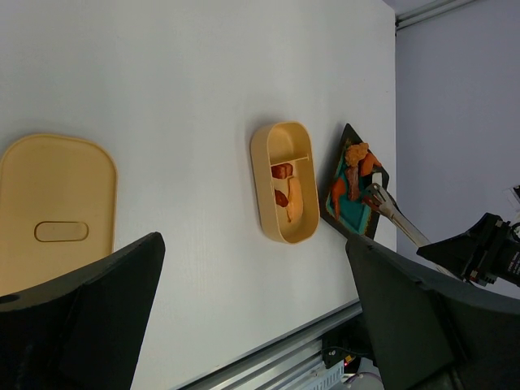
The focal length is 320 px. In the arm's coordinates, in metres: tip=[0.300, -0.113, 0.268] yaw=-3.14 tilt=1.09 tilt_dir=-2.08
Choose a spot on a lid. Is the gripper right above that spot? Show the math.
Lid: pixel (58, 180)
Where the gripper would land: (96, 217)
Error right in the image ≈ -0.036 m
Error up in the image ≈ 0.036 m
Image right, in the arm's axes = (cos(yaw), sin(yaw)) = (cos(-3.14), sin(-3.14)) = (-1.000, -0.002)
Image up, in the arm's axes = (-sin(yaw), cos(yaw)) = (0.002, -1.000)
Move = error right · image right + error up · image up = -0.036 · (-1.000, -0.002) + 0.036 · (0.002, -1.000) = (0.036, -0.036) m
New position = tip + move = (0.300, -0.113) + (0.036, -0.036) = (0.336, -0.149) m
Length of the move = √(0.036² + (-0.036)²) = 0.051 m
Lined up (within 0.02 m)? 0.051 ≥ 0.02, so no
